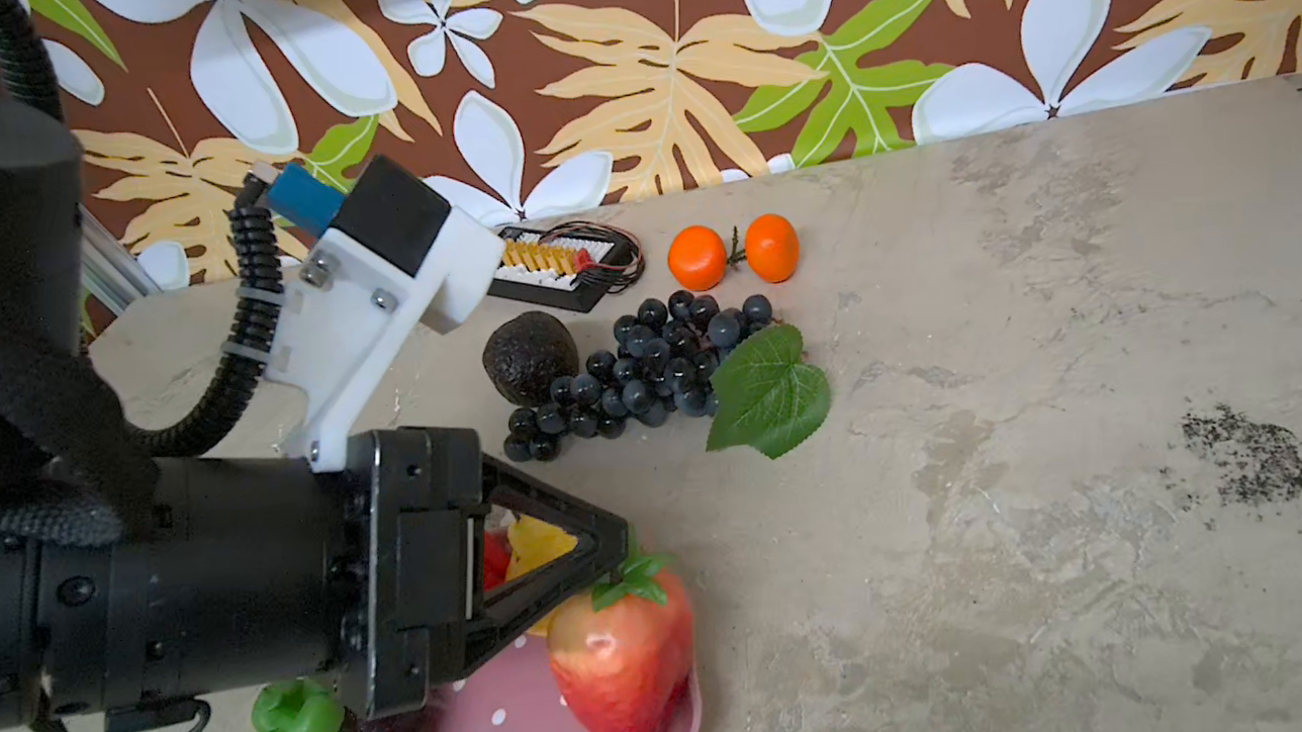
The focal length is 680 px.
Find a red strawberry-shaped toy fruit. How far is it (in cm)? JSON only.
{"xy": [624, 664], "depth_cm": 24.6}
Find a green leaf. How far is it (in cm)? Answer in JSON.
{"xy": [768, 395], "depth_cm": 38.9}
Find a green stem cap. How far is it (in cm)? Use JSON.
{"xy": [313, 723], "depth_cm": 26.4}
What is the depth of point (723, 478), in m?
0.390
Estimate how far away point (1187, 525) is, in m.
0.310
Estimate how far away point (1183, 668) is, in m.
0.273
